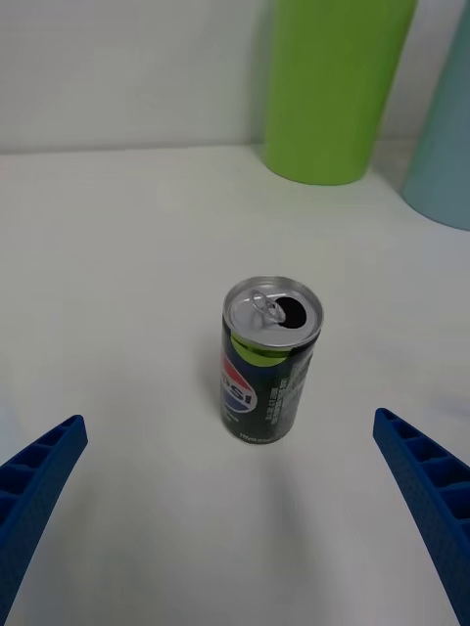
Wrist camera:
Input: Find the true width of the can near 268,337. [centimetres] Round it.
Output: about 5 cm
